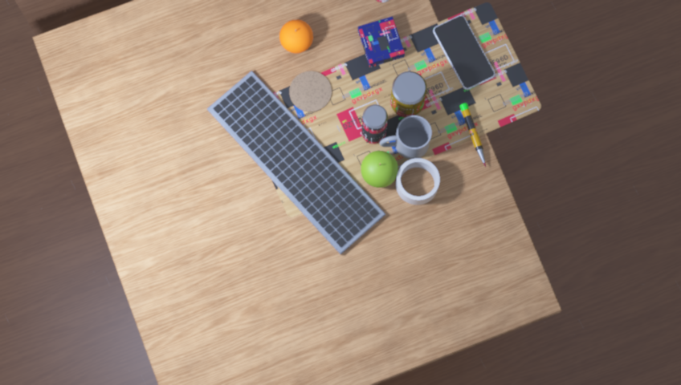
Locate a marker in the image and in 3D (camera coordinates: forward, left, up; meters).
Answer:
(473,131), at (3.265, -0.288, 0.133)

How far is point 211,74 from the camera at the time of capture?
3311mm

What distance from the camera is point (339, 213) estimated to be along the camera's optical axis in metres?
3.23

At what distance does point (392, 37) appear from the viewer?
329.8cm

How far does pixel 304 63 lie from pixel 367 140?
0.744 feet

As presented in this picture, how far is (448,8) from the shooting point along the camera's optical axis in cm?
417.5

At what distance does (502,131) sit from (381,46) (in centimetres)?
88.8

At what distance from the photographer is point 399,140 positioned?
10.457 feet

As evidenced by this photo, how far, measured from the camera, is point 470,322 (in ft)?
10.46

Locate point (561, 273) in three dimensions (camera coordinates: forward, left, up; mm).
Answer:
(4008, -588, -215)

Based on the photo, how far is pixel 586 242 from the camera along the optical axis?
4.03m

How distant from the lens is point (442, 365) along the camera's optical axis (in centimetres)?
395.2

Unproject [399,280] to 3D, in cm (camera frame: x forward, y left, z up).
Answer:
(320.9, -12.6, -18.7)

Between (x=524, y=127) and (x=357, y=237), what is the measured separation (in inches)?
40.73

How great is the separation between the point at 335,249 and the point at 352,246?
38 mm

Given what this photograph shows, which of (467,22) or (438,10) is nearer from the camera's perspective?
(467,22)

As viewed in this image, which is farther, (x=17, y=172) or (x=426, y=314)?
(x=17, y=172)

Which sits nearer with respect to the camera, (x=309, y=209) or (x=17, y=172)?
(x=309, y=209)
